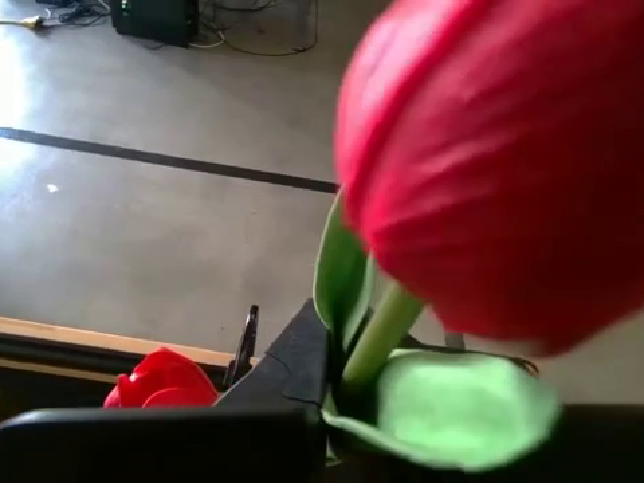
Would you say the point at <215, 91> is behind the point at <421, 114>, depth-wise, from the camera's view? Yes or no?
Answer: Yes.
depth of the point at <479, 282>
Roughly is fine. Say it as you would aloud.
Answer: Seven centimetres.
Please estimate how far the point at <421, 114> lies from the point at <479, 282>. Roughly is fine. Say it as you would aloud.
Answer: Three centimetres.
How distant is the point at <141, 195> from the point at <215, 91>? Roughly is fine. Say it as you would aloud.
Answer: Eighty-eight centimetres.
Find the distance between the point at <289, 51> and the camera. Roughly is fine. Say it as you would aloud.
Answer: Two hundred eighty-one centimetres.
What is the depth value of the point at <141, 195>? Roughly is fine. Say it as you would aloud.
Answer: One hundred seventy-eight centimetres.
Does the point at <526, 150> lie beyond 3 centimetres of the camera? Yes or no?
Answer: Yes.
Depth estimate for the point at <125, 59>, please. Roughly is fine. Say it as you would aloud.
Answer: Two hundred forty-three centimetres.
